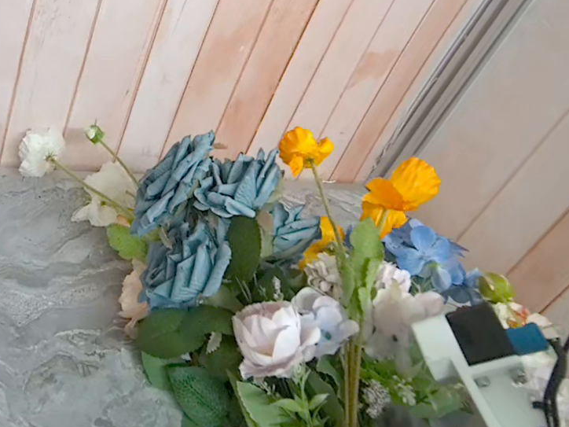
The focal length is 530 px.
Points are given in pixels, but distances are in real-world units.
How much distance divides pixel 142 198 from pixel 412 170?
0.706 feet

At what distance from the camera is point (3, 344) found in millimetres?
385

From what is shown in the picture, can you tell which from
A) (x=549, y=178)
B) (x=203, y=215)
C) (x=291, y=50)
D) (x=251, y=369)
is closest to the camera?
(x=251, y=369)

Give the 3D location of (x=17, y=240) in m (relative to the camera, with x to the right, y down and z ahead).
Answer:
(-0.251, 0.028, 0.464)

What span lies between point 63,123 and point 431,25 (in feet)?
1.75

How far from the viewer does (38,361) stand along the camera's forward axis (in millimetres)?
396

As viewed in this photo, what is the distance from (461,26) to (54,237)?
649 mm

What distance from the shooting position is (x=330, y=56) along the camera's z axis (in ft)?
2.46

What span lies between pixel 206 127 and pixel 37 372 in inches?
15.44

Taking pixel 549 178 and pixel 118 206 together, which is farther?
pixel 549 178

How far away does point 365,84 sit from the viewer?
0.83m

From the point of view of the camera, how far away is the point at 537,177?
84.1 centimetres

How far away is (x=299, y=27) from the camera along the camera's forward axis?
685 mm

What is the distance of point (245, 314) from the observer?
1.320ft

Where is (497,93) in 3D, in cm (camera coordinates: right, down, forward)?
(28.0, -16.6, 86.4)

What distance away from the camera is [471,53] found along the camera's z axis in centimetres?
85.6

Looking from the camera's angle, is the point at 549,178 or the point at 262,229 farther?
the point at 549,178

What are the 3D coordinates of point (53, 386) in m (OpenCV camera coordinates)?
(-0.175, 0.125, 0.389)

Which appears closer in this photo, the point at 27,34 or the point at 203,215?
the point at 203,215

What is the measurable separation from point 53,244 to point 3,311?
0.310 feet

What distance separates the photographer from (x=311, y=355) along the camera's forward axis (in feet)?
1.28

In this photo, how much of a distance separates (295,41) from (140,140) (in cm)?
23.3

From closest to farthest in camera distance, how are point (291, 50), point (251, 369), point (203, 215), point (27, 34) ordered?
point (251, 369) < point (203, 215) < point (27, 34) < point (291, 50)
